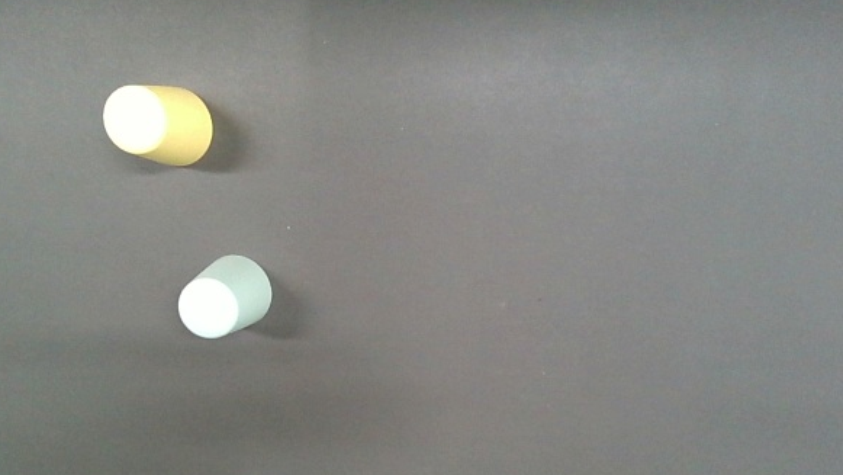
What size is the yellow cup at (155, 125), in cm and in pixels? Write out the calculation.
True span ≈ 10.2 cm
Edge pixels: (105, 125), (212, 125)
Span in the image = 212 − 105 = 107 px
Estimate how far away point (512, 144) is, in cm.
54.3
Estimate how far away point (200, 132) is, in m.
0.54
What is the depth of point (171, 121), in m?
0.49
